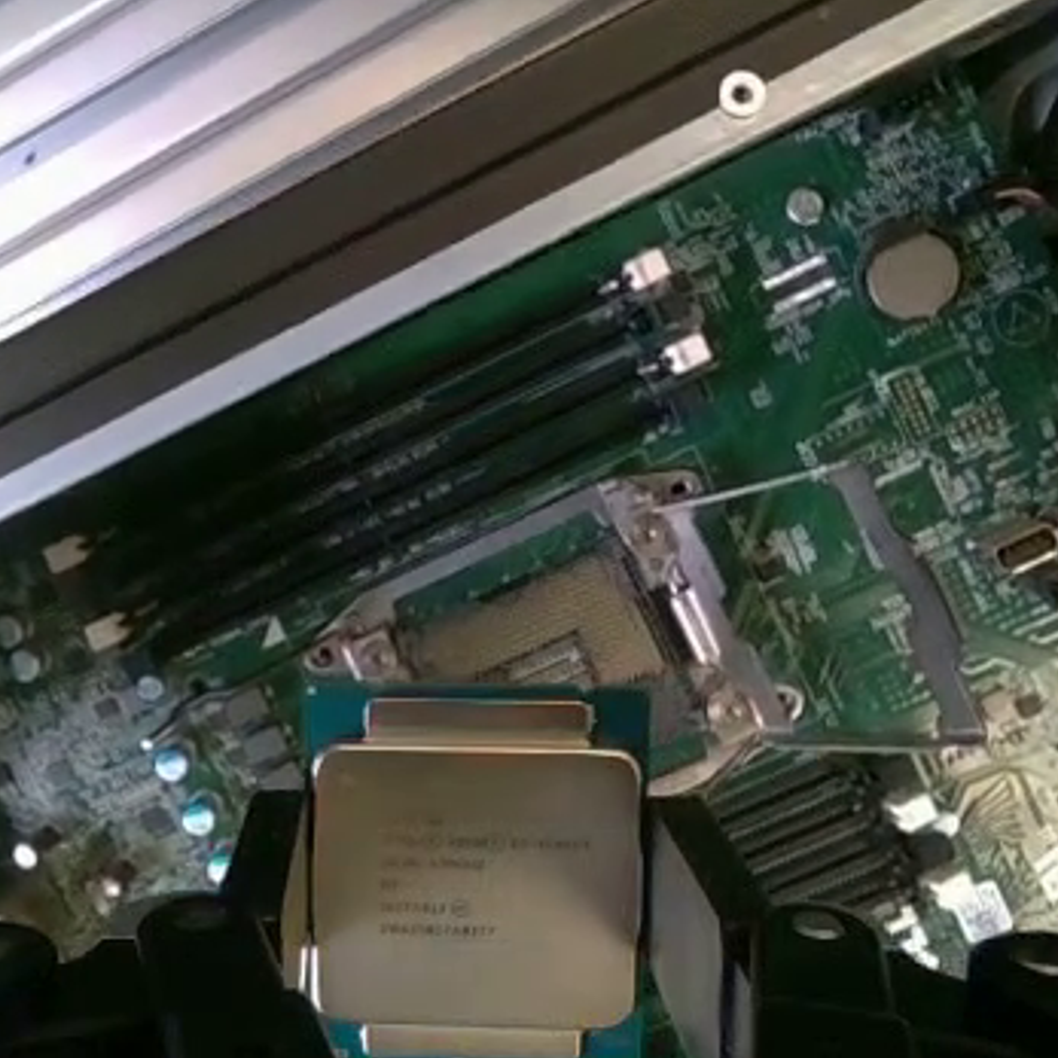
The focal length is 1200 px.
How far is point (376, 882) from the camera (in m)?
0.138
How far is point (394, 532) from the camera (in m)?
0.286
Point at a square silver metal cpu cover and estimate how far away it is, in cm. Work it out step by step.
Pixel: (477, 849)
Opposite edges: (477, 702), (477, 1029)
Size in pixels = 1029 − 702 = 327 px
Physical size ≈ 3.7 cm
Depth = focal length × physical size / size in pixels = 1200 × 3.7 / 327 = 13.6 cm
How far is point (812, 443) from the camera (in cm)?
27.5
